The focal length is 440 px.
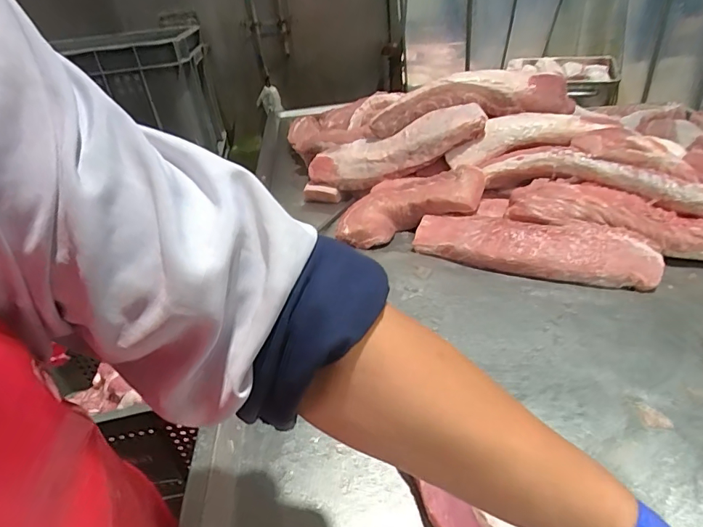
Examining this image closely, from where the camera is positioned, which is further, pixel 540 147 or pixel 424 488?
pixel 540 147

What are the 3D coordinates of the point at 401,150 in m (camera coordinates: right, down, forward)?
(0.119, -0.271, 1.042)

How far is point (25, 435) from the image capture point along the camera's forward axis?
0.204 meters

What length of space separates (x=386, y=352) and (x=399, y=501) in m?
0.305

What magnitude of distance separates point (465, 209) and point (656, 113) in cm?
162.8

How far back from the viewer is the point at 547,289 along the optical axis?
2.531 ft

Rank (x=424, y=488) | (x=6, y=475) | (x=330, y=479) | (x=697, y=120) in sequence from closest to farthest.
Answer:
(x=6, y=475) → (x=424, y=488) → (x=330, y=479) → (x=697, y=120)

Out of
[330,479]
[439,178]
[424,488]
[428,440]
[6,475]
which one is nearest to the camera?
[6,475]

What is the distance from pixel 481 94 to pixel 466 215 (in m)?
0.313

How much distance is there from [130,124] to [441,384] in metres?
0.218

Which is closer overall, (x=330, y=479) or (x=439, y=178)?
(x=330, y=479)

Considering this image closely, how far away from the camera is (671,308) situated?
71.7 cm

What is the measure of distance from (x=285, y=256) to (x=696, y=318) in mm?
743

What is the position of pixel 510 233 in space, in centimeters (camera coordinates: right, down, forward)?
(30.1, -5.7, 82.6)

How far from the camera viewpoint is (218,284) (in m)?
0.217

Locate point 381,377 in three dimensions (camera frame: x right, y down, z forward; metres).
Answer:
(0.017, 0.064, 0.245)

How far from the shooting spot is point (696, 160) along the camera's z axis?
3.102ft

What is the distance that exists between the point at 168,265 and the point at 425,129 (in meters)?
0.910

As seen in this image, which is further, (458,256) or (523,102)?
(523,102)

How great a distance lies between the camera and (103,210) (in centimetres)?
19.9

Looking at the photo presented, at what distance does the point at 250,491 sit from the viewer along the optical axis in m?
0.483

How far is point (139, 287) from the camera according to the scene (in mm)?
212

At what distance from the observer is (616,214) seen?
0.799 m
